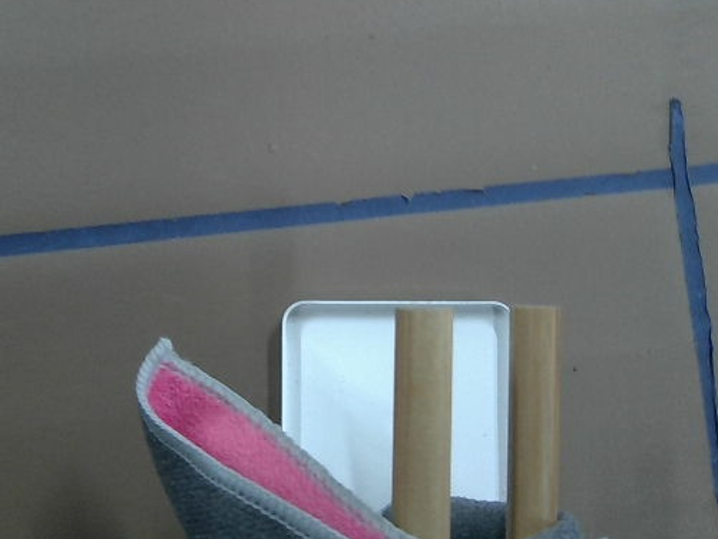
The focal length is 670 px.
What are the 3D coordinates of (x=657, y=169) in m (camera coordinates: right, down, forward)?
(0.144, -0.048, 0.332)

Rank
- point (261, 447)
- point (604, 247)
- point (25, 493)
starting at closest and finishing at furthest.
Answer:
point (261, 447)
point (25, 493)
point (604, 247)

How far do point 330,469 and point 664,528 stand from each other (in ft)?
0.530

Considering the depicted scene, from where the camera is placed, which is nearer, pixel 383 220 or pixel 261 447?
pixel 261 447

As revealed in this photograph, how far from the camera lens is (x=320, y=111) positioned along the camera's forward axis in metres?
0.314

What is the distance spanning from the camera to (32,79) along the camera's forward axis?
0.978 feet

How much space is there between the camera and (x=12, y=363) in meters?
0.289

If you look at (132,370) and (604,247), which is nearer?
(132,370)

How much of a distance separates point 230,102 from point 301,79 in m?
0.035

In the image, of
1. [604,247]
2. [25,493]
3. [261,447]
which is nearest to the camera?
[261,447]

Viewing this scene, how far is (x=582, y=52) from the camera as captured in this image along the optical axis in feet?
1.086

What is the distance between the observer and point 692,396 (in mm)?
327

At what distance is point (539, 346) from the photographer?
203 mm

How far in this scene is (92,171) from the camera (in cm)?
29.9

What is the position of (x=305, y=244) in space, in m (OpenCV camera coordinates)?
(-0.025, -0.012, 0.309)

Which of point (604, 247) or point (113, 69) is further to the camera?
point (604, 247)

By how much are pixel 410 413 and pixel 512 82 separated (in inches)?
8.20

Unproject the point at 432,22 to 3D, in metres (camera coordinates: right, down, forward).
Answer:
(0.035, -0.118, 0.323)

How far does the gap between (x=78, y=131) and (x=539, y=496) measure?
0.804 ft

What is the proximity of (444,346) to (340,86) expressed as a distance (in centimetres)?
18.1

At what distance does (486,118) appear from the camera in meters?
0.323

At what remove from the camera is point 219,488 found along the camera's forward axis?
0.178 m

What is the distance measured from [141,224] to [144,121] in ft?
0.157
